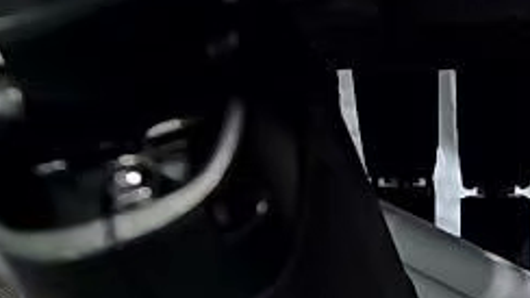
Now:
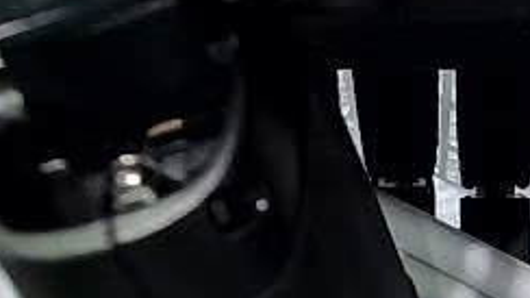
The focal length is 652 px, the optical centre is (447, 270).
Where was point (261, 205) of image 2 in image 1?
on the gripper
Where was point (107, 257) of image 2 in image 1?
on the gripper
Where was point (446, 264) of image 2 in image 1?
moved
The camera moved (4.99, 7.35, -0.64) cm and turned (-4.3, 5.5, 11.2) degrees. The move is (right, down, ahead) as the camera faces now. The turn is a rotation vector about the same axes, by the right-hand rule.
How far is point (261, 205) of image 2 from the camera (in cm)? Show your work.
In image 1: it moves with the camera, so can't triangulate
Estimated depth ≈ 5.9 cm
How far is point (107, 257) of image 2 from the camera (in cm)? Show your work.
In image 1: it moves with the camera, so can't triangulate
Estimated depth ≈ 5.5 cm
